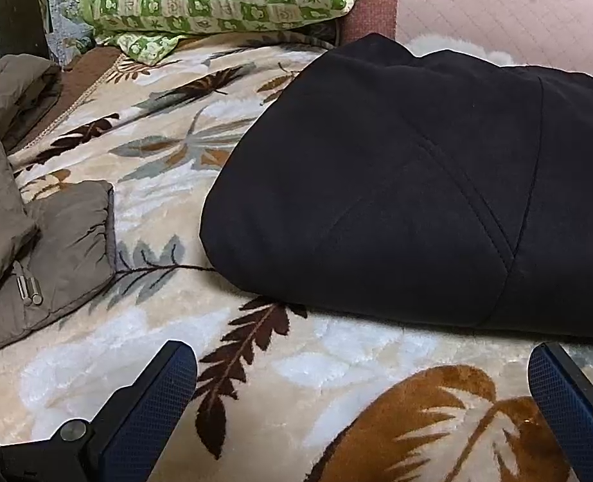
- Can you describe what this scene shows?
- A folded black piece of fabric or clothing lies on a cream blanket printed with leaves. A grey-brown padded item is on the left, and a green and white patterned item is at the back. Two dark gripper fingers reach in from the bottom corners.
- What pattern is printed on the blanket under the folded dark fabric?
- Large leaves
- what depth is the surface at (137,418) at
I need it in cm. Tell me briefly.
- Somewhere near 8.3 cm.
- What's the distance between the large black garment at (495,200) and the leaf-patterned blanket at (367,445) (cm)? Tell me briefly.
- 13.8 cm or so.
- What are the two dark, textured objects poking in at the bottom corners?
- They are the fingers of the gripper.
